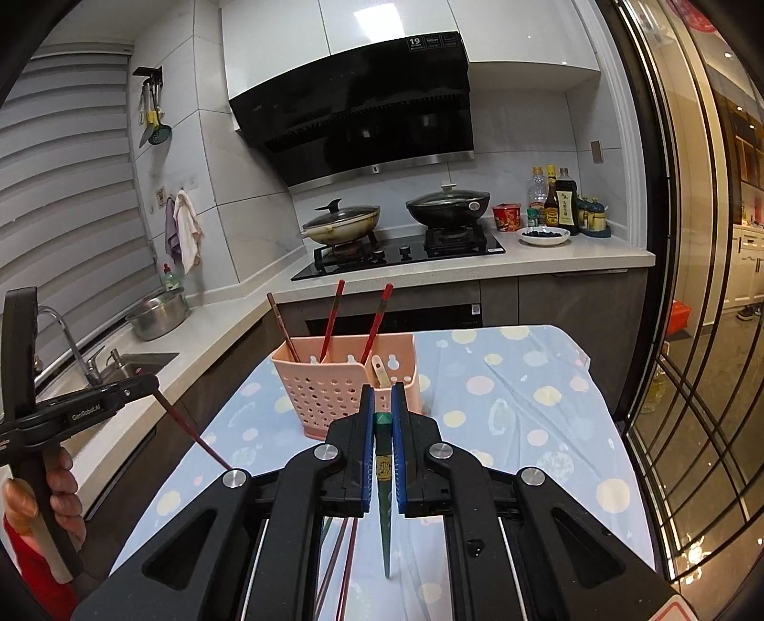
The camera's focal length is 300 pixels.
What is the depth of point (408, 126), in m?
1.024
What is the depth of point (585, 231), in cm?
94.2
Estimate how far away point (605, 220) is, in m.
0.891
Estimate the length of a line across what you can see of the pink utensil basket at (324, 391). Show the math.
True size ≈ 18.2 cm
Edge pixels: (286, 391), (417, 375)
Size in the image = √((417 - 286)² + (391 - 375)²) = 132 px
